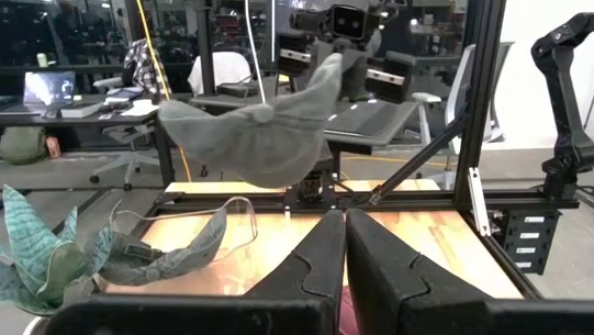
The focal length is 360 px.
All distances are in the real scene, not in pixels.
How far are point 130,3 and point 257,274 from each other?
3.077 metres

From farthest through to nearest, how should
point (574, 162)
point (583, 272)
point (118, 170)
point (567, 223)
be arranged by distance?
point (118, 170) → point (567, 223) → point (583, 272) → point (574, 162)

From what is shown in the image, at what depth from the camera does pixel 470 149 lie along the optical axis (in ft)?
2.533

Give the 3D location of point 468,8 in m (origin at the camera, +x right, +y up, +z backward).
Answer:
(1.591, 1.479, -3.201)

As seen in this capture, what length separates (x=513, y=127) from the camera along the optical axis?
324.0 cm

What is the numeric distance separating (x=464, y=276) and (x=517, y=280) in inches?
3.55

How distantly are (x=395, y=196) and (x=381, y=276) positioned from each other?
848 millimetres

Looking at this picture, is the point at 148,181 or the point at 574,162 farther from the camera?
the point at 148,181

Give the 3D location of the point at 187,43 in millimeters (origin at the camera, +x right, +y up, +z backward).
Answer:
(-995, 1126, -3231)

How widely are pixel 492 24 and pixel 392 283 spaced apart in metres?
0.773

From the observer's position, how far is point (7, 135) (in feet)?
11.166

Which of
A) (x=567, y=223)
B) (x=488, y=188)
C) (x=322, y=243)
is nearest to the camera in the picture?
(x=322, y=243)

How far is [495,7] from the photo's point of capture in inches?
26.07

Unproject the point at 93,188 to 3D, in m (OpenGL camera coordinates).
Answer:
(-1.662, -0.170, -2.954)

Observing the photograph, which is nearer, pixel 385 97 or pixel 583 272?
pixel 385 97

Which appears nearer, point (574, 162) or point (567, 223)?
point (574, 162)

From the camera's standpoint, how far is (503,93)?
3.148 meters

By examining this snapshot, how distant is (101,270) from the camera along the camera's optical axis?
18.36 inches

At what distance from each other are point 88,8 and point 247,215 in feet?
10.839

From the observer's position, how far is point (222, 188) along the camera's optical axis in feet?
3.227

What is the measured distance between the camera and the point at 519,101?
3.164 m

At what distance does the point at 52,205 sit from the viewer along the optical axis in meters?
2.676

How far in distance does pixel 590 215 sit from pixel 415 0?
229.6 cm
